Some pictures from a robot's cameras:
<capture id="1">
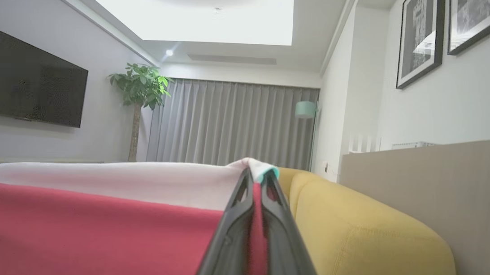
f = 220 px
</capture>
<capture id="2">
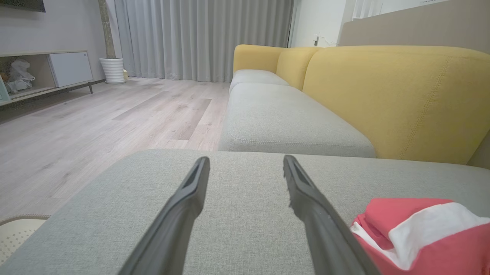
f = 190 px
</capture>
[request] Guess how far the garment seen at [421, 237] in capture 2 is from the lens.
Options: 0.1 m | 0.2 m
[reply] 0.2 m
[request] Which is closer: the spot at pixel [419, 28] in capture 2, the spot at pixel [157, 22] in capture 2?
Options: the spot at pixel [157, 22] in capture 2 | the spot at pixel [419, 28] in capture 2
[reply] the spot at pixel [419, 28] in capture 2
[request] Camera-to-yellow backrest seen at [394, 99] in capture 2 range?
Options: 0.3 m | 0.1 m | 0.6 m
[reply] 0.6 m
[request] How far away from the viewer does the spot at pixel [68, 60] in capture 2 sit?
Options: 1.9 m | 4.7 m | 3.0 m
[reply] 1.9 m
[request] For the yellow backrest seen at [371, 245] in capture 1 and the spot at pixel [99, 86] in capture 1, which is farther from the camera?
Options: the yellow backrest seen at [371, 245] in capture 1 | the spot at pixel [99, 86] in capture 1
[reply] the spot at pixel [99, 86] in capture 1
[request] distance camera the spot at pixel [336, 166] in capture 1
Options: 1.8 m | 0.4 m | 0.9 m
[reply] 1.8 m
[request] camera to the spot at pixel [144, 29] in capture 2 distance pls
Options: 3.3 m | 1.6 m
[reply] 3.3 m
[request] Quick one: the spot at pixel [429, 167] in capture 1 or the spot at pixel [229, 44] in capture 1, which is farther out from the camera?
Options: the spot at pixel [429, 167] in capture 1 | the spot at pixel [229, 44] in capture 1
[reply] the spot at pixel [229, 44] in capture 1
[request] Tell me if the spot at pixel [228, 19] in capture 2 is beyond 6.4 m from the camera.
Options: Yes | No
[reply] No
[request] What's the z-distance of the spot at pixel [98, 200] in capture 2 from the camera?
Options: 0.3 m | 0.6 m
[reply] 0.3 m
